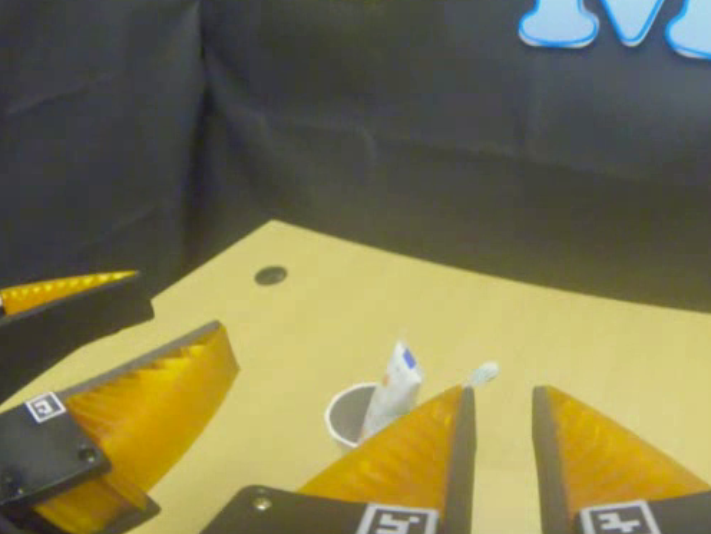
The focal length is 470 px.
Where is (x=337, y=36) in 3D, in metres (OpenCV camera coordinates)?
(-0.048, -0.400, 0.660)

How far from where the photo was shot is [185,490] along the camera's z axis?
0.425 m

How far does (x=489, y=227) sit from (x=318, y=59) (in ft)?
1.349

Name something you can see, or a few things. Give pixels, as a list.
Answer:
- cup (351, 414)

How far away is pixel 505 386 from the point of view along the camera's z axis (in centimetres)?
47.9

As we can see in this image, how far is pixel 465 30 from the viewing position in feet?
1.792

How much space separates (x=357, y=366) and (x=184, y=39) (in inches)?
27.63

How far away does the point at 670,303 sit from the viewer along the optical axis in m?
0.561

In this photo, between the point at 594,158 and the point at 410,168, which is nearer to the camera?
the point at 594,158

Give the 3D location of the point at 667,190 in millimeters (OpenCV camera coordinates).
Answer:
(379, -104, 481)

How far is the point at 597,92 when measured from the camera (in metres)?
0.476

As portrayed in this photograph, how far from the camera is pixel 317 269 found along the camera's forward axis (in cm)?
75.7

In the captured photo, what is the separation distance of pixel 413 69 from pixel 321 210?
0.336 metres

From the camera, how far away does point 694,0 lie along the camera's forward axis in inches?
13.21

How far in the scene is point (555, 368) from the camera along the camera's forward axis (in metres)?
0.485

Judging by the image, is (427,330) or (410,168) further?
(410,168)

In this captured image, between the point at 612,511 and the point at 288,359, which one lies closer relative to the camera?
the point at 612,511

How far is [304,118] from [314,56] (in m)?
0.121
